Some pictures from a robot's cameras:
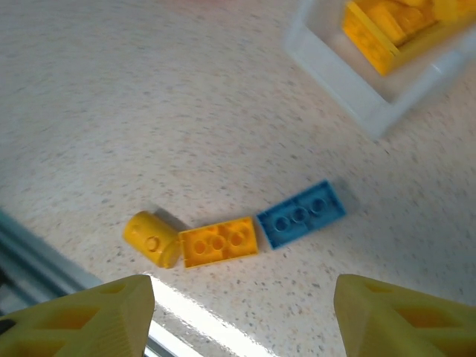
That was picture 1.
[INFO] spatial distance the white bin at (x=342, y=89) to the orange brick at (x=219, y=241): 157 millimeters.
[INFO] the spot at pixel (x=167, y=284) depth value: 264 millimeters.
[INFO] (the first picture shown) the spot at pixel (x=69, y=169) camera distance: 320 millimeters.
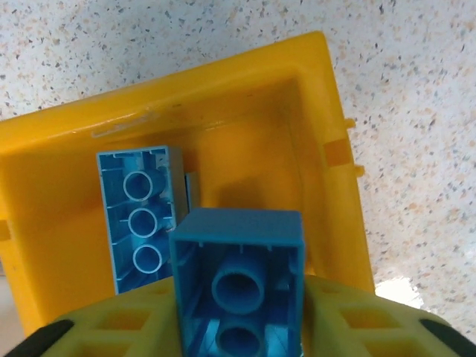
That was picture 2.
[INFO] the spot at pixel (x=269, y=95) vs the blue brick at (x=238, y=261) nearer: The blue brick at (x=238, y=261).
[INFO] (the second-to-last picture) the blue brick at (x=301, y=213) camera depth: 230 millimeters.
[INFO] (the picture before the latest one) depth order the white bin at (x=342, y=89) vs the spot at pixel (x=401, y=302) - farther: The white bin at (x=342, y=89).
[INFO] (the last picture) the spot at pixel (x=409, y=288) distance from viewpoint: 162 millimeters.
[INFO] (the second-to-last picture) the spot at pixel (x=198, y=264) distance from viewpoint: 238 millimeters.
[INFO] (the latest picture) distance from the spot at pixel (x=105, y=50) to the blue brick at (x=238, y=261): 152 millimeters.
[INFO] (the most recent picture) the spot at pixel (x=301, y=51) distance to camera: 81 millimeters.
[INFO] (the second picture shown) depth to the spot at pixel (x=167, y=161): 118 millimeters.
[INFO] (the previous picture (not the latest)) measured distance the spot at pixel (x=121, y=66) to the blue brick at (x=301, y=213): 267 millimeters.
